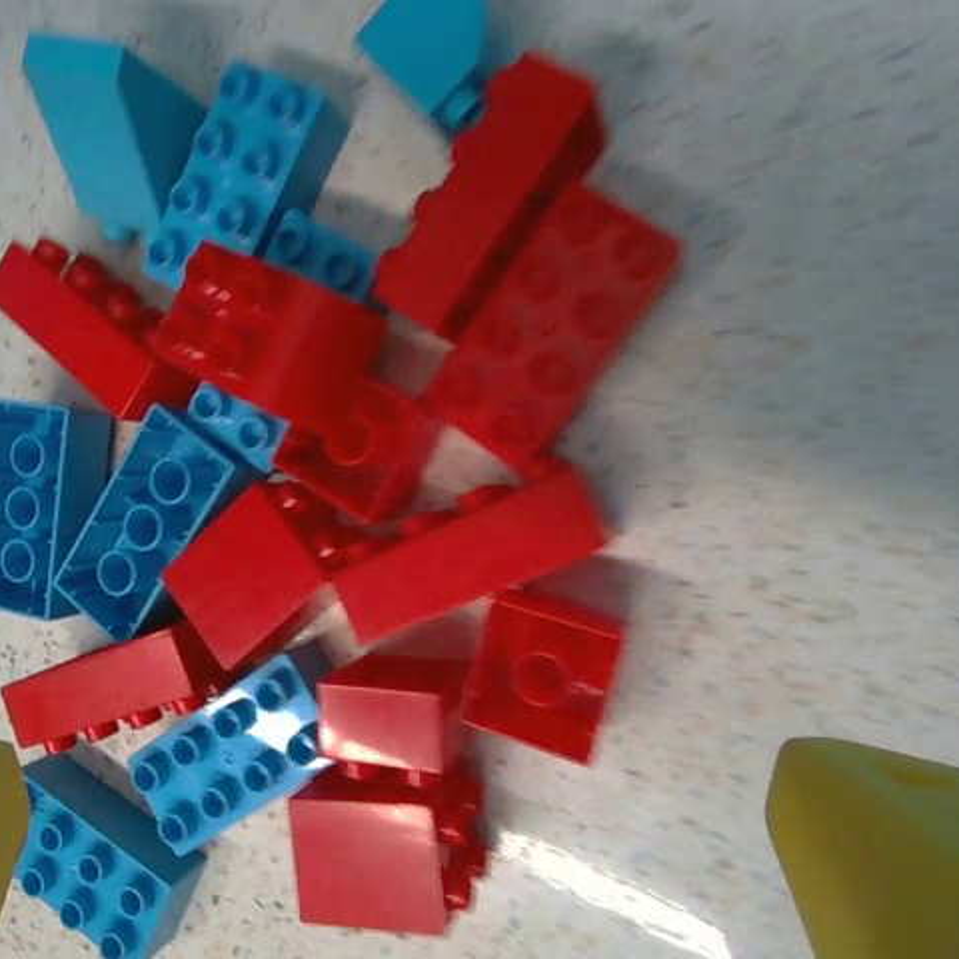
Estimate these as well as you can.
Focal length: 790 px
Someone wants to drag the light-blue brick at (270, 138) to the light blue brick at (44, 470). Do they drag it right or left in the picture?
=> Left.
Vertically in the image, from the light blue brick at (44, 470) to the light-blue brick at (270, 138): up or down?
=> Up.
